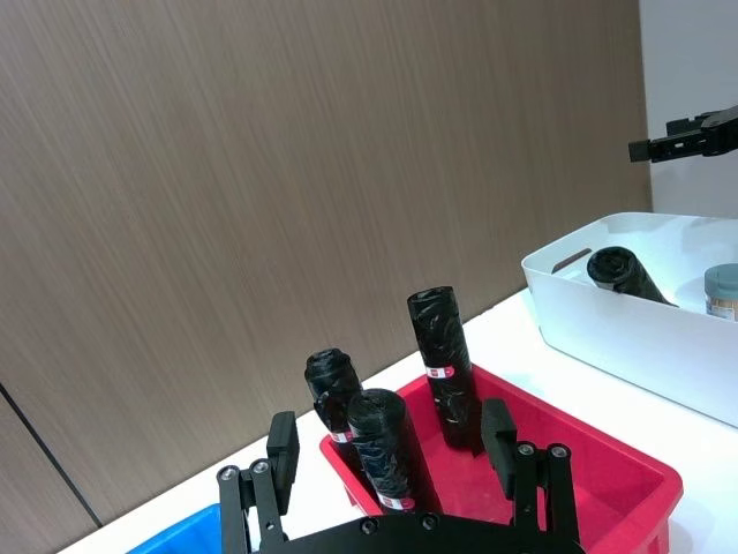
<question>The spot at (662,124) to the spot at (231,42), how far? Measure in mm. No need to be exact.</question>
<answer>Approximately 721 mm.</answer>
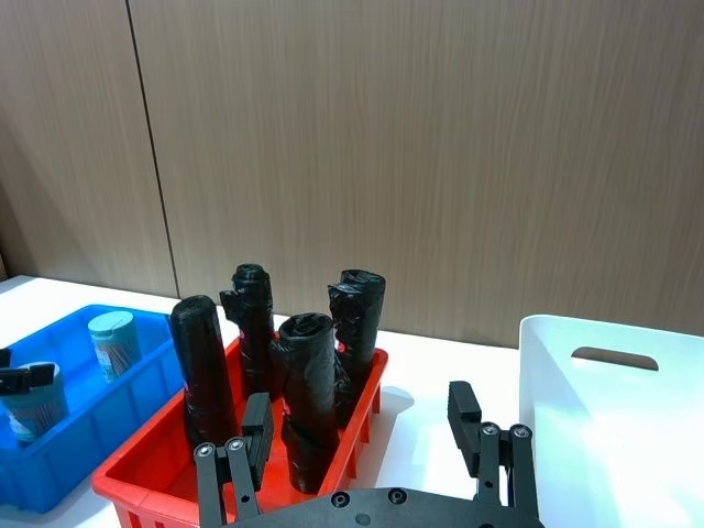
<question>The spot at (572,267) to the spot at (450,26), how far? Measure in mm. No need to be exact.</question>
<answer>Approximately 327 mm.</answer>
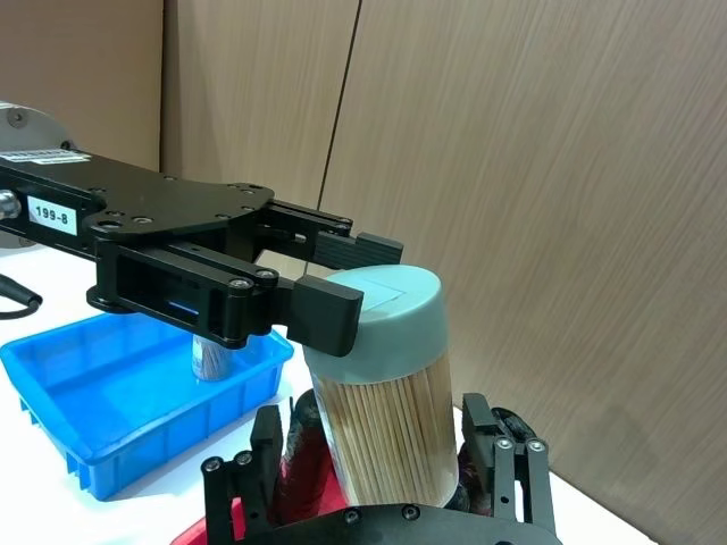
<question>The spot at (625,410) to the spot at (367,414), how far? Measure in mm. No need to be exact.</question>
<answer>Approximately 475 mm.</answer>
